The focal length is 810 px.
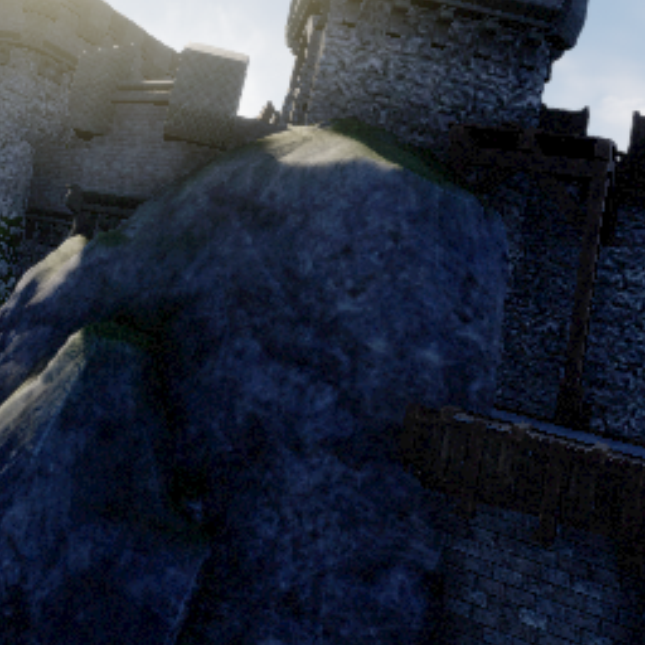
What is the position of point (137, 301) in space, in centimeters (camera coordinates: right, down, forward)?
(-313, -42, 1360)

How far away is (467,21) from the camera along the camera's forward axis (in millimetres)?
17063

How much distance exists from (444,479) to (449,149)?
6.67 m

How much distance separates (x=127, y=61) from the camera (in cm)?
1740

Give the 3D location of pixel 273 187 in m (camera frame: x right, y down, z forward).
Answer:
(-0.90, -2.48, 14.41)

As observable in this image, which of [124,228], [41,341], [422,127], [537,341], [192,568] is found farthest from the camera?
[537,341]

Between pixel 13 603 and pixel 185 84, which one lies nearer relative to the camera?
pixel 13 603

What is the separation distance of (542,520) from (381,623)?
246cm

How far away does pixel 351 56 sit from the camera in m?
16.7

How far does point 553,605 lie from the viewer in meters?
11.6

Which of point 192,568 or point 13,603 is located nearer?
point 13,603

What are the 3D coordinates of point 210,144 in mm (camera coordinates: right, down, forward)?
(-2270, -3606, 15800)

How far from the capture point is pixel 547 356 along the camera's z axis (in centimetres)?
1846

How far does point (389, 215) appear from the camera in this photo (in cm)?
1337

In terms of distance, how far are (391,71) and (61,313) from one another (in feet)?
27.8

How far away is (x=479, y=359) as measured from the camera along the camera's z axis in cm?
1321

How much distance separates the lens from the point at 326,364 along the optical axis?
12.5 meters

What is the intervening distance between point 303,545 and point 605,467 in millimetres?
4027

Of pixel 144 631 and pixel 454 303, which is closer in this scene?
pixel 144 631

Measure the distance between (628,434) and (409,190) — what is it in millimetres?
7669

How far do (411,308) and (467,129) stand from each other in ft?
15.7

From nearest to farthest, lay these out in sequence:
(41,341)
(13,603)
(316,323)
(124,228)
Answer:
(13,603)
(316,323)
(41,341)
(124,228)

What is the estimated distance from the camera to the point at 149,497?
11540 mm
